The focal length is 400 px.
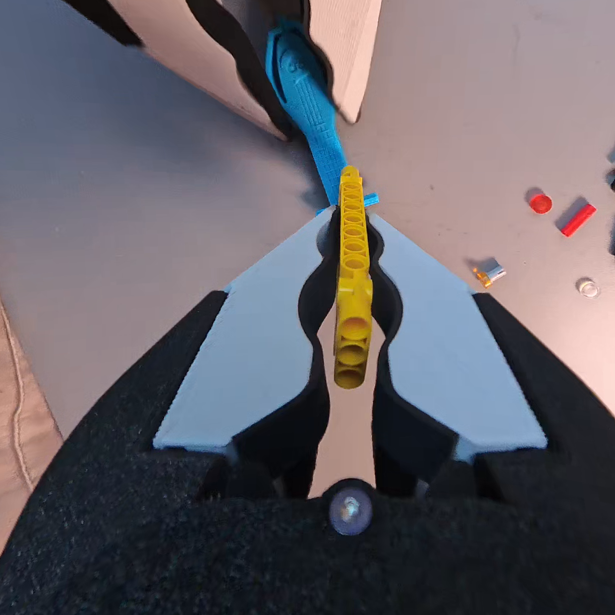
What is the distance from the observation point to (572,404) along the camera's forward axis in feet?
0.221

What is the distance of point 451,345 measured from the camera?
0.080 meters

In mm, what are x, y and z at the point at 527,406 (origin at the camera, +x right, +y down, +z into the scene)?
(39, 17, 68)

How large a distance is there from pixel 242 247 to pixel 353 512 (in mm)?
154

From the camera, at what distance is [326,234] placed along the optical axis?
4.70 inches

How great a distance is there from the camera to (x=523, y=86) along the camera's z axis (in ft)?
0.447

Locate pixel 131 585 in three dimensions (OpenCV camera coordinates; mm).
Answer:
(-19, 31, 53)

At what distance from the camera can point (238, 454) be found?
0.068 meters

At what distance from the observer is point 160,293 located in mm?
217

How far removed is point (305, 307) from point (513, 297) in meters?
0.129

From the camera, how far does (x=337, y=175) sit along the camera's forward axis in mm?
155

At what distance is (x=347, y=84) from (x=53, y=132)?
5.51 inches

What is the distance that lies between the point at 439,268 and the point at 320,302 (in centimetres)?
3.2

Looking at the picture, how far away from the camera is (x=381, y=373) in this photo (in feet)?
0.250

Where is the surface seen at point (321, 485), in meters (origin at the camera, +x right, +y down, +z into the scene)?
(0.012, 0.107, 0.263)

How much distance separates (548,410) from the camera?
67 millimetres

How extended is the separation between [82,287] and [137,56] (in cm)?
11.9
